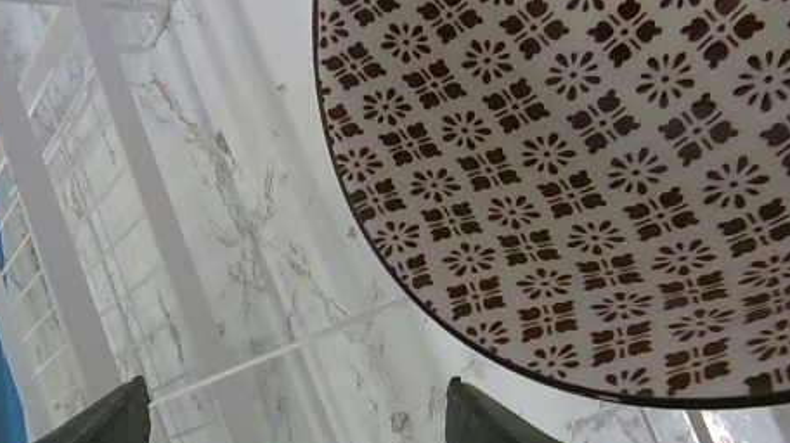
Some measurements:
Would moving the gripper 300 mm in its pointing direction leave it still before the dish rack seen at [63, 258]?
No
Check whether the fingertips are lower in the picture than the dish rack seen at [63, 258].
Yes.
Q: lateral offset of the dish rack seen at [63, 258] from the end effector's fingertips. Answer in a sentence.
The lateral offset of the dish rack seen at [63, 258] from the gripper fingertips is 92 mm left.
